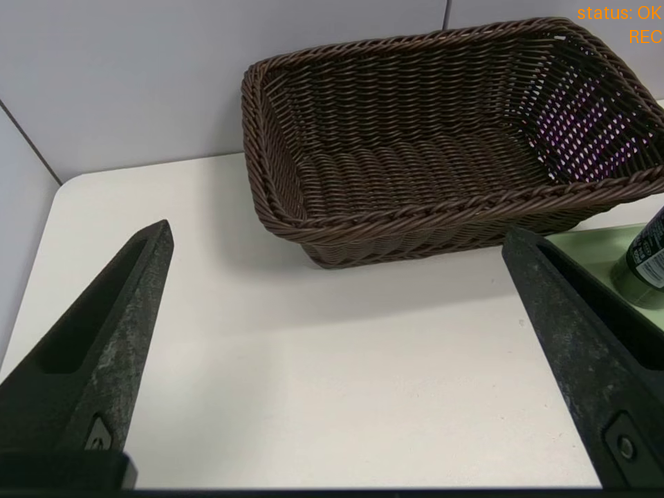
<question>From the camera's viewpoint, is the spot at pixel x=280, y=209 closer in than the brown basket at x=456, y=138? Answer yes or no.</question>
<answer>yes</answer>
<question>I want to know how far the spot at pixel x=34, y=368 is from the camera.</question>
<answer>The depth is 0.070 metres.</answer>
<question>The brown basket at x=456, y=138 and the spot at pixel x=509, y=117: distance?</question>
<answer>Around 0.056 metres.</answer>
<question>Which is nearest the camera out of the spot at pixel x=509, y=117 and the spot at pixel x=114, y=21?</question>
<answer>Looks like the spot at pixel x=114, y=21.</answer>
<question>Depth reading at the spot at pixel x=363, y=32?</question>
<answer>Looks like 0.388 metres.</answer>
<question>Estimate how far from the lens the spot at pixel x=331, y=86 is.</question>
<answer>0.401 metres or so.</answer>
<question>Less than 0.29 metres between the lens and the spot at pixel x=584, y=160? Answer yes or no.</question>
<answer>no</answer>
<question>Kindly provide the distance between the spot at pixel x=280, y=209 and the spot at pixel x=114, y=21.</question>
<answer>approx 0.220 metres</answer>
